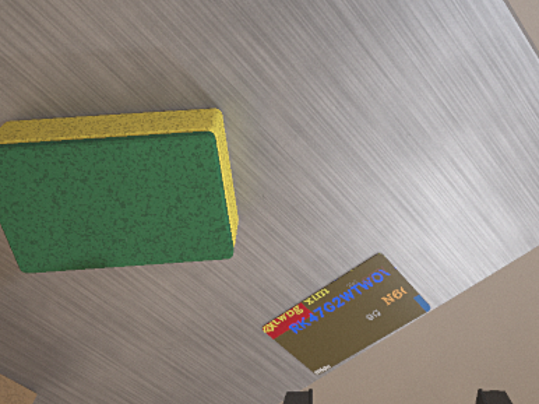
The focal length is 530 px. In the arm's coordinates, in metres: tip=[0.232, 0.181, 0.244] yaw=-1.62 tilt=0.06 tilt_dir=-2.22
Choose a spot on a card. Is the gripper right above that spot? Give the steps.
Card: at (348, 315)
Spot straight below the gripper: (343, 145)
Error right in the image ~ 0.006 m
Error up in the image ~ -0.108 m
Image right, in the arm's axes = (cos(yaw), sin(yaw)) = (cos(-1.62), sin(-1.62)) = (-0.049, -0.999)
Image up, in the arm's axes = (-sin(yaw), cos(yaw)) = (0.999, -0.049)
Move = error right * image right + error up * image up = 0.006 * (-0.049, -0.999) + (-0.108) * (0.999, -0.049) = (-0.108, -0.001) m
Target = tip + move = (0.232, 0.181) + (-0.108, -0.001) = (0.124, 0.180) m
Length of the move = sqrt((-0.108)**2 + (-0.001)**2) = 0.108 m
Lined up (within 0.02 m)? 0.108 >= 0.02, so no
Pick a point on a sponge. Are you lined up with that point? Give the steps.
Sponge: at (112, 189)
Spot straight below the gripper: (343, 145)
Error right in the image ~ -0.100 m
Error up in the image ~ -0.003 m
Image right, in the arm's axes = (cos(yaw), sin(yaw)) = (cos(-1.62), sin(-1.62)) = (-0.049, -0.999)
Image up, in the arm's axes = (-sin(yaw), cos(yaw)) = (0.999, -0.049)
Move = error right * image right + error up * image up = -0.100 * (-0.049, -0.999) + (-0.003) * (0.999, -0.049) = (0.002, 0.100) m
Target = tip + move = (0.232, 0.181) + (0.002, 0.100) = (0.234, 0.281) m
Length of the move = sqrt(0.002**2 + 0.100**2) = 0.100 m
Lined up (within 0.02 m)? 0.100 >= 0.02, so no
